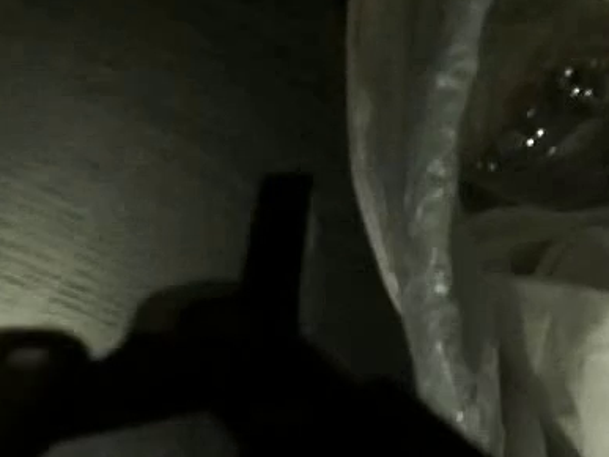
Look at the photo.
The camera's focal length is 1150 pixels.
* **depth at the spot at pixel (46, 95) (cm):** 44.9
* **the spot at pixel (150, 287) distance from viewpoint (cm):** 50.2
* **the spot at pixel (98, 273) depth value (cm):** 49.1
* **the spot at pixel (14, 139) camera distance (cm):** 45.4
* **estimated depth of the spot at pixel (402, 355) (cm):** 56.1
